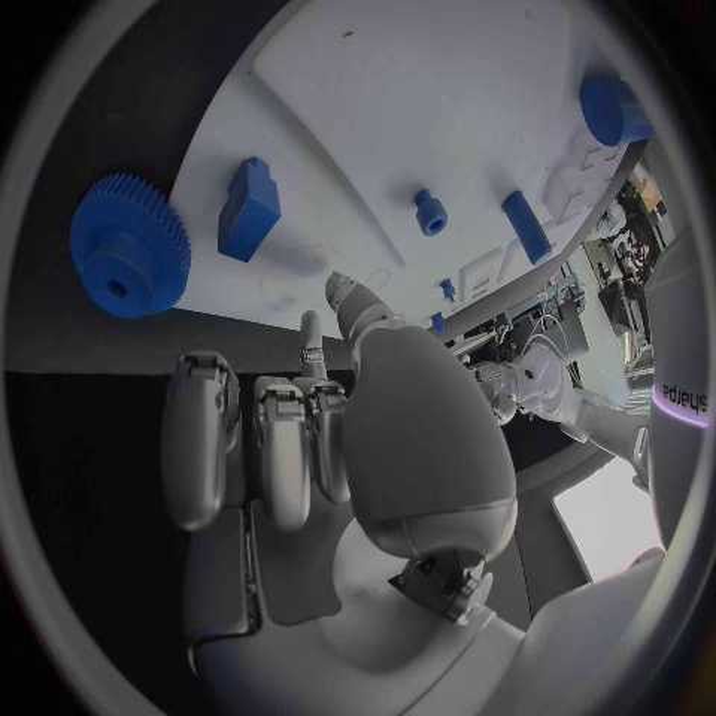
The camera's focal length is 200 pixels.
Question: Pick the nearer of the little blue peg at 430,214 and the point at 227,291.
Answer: little blue peg at 430,214

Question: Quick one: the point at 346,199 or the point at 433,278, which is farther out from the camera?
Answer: point at 433,278

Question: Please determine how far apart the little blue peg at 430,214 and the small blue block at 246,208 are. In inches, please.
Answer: 2.7

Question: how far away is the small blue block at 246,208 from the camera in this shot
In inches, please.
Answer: 1.8

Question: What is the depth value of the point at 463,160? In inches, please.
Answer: 2.5

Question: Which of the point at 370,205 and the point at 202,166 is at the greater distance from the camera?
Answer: point at 370,205

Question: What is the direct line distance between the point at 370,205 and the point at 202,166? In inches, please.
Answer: 2.7

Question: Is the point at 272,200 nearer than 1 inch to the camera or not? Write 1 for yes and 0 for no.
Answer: 0

